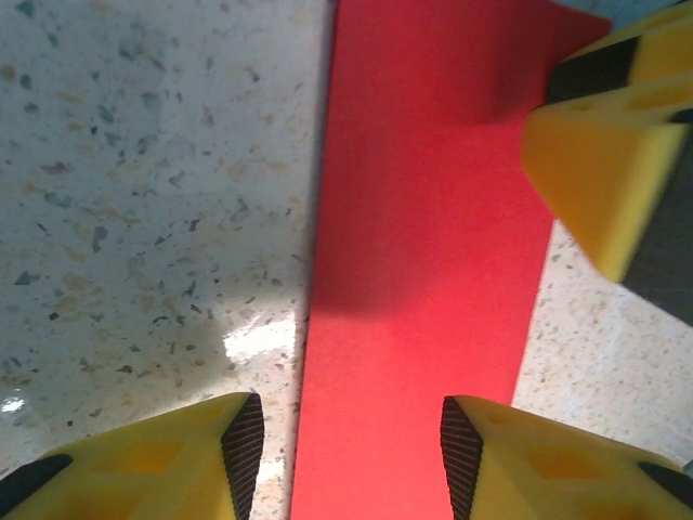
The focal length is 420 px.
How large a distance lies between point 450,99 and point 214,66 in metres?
0.060

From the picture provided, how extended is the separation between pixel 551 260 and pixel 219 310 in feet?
0.406

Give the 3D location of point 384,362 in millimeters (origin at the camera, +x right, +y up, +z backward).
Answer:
(12, -32, -130)

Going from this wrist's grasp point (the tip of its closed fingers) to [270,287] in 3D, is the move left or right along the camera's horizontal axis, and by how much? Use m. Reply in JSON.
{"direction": "left", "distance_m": 0.019}

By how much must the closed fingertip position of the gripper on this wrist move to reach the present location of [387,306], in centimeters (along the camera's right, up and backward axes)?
(1.0, 2.1, -2.9)

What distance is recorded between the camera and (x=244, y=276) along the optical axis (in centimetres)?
9.6

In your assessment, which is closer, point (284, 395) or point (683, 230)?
point (683, 230)

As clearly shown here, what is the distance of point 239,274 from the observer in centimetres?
9.5

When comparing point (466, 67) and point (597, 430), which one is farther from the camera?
point (597, 430)

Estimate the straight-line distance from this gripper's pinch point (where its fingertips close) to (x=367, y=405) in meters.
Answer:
0.041

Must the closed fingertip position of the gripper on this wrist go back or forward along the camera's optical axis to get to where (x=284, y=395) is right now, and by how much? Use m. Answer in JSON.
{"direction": "forward", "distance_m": 0.021}

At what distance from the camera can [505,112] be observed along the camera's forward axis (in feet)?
0.395

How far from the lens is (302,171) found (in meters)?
0.095

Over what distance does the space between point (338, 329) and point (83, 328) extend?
0.060 metres

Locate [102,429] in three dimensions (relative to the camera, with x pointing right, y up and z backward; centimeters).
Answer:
(-5.3, -3.7, -9.1)

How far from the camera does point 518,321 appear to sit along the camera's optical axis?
0.160 metres

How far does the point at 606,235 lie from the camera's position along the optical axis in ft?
0.278

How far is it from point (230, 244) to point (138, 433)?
0.133 ft

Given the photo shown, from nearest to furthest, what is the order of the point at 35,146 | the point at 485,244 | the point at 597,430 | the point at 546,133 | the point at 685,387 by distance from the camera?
1. the point at 35,146
2. the point at 546,133
3. the point at 485,244
4. the point at 597,430
5. the point at 685,387

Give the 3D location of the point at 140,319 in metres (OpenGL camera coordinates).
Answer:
(-0.043, -0.012, -0.087)

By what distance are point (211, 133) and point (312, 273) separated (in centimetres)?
4.0

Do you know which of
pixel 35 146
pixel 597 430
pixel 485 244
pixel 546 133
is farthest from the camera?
pixel 597 430

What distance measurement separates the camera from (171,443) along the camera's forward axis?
68 millimetres

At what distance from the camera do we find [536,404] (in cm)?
19.1

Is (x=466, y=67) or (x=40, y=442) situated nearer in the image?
(x=40, y=442)

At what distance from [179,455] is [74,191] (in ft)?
0.160

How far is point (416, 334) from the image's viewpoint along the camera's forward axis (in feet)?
0.435
